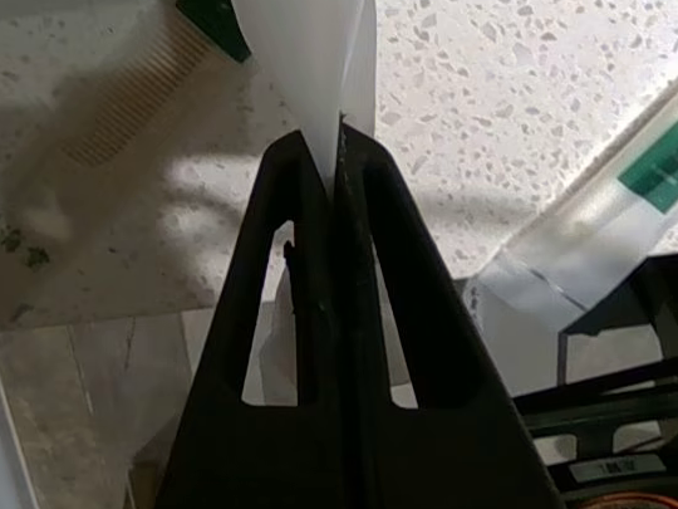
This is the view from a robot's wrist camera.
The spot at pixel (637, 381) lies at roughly 38.9cm from the camera.
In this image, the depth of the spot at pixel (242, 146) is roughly 26.9cm.
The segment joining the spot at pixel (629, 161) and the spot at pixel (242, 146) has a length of 12.9cm.
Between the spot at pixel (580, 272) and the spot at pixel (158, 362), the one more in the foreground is the spot at pixel (580, 272).
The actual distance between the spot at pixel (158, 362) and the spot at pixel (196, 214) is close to 106.2cm.
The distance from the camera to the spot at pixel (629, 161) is 28.0cm.
